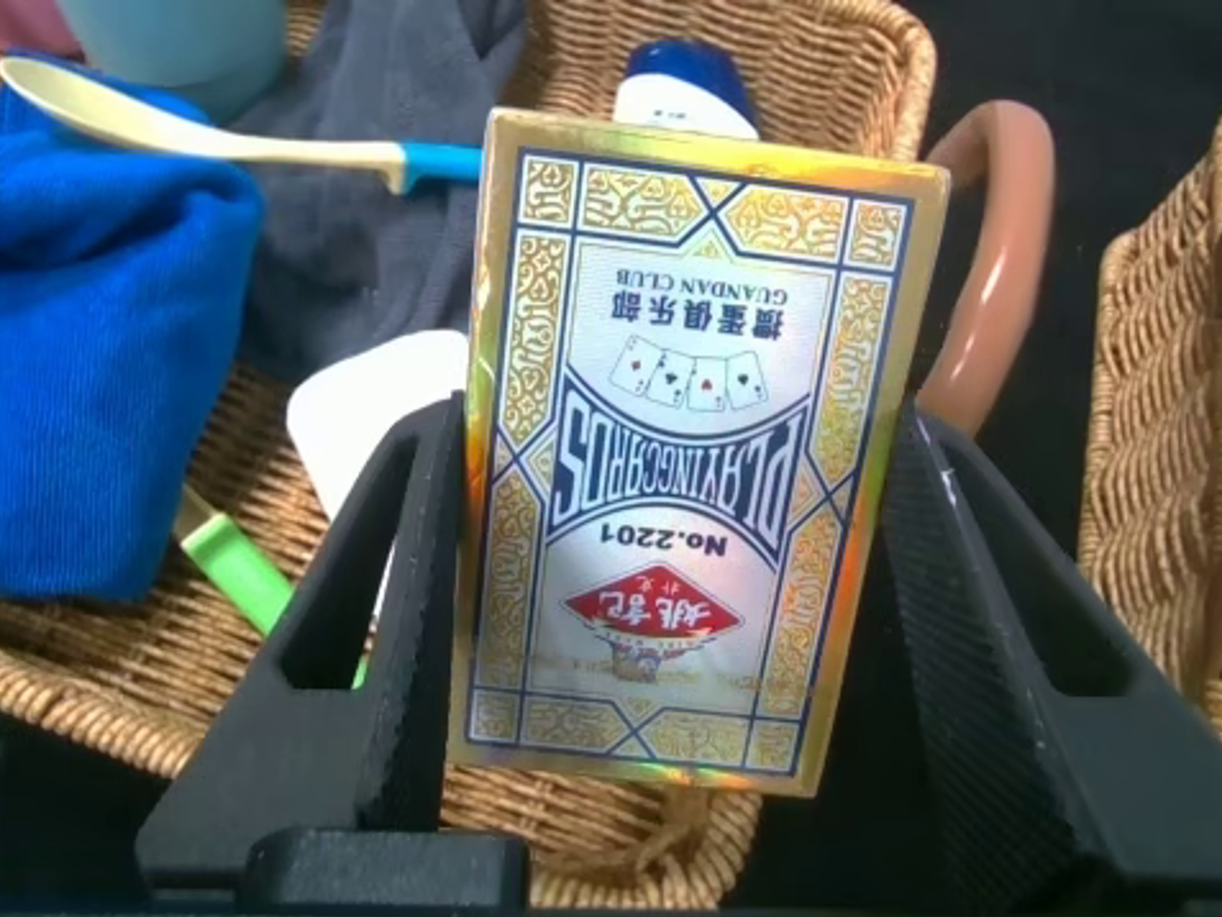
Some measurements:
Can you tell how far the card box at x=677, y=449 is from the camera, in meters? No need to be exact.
0.12
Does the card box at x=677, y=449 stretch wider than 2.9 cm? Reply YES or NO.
YES.
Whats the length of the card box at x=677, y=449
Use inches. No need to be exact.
4
